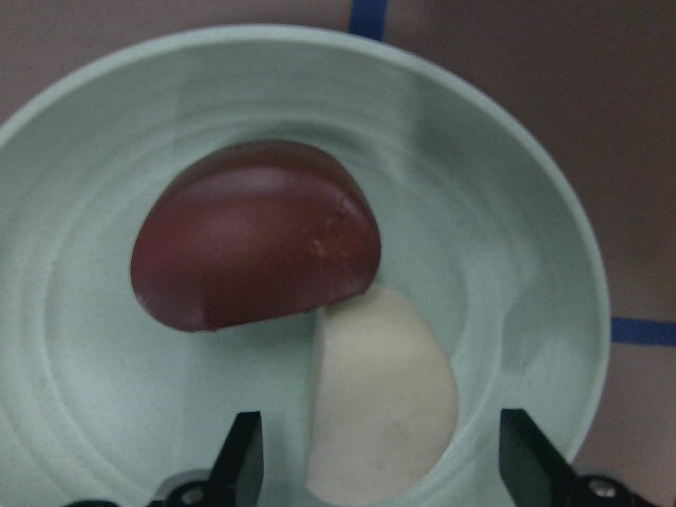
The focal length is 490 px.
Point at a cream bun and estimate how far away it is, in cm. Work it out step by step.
Position in the image: (385, 400)
Endpoints: (316, 391), (459, 402)
Size in the image = √((459 − 316)² + (402 − 391)²) = 143 px
Real size ≈ 4.0 cm
Distance from the camera = focal length × real size ÷ size in the image = 490 × 4.0 ÷ 143 = 13.7 cm
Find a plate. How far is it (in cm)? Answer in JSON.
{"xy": [507, 211], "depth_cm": 14.4}
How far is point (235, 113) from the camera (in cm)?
13.4
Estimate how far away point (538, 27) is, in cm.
14.0
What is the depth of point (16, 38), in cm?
13.1
